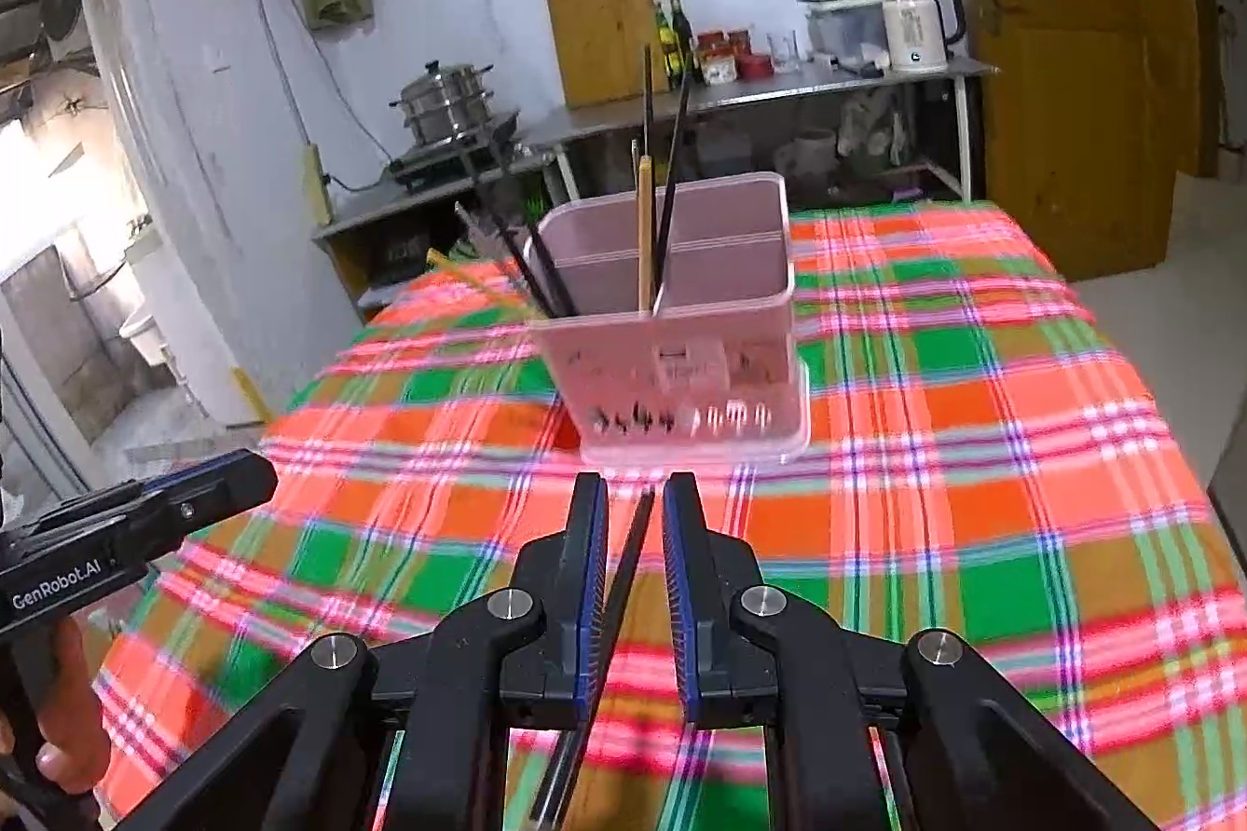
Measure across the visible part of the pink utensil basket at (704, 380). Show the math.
Real span ~ 14.1 cm
Edges: (537, 344), (792, 314)
Span in the image = sqrt((792 - 537)**2 + (344 - 314)**2) = 257 px
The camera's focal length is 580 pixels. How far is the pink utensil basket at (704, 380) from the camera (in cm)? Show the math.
Distance = focal length * real span / span in the image = 580 * 14.1 / 257 = 31.8 cm
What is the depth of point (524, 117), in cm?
172.7
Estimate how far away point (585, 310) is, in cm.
35.2
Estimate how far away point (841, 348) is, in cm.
39.0
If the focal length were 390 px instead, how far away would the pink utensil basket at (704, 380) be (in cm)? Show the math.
Distance = focal length * real span / span in the image = 390 * 14.1 / 257 = 21.4 cm
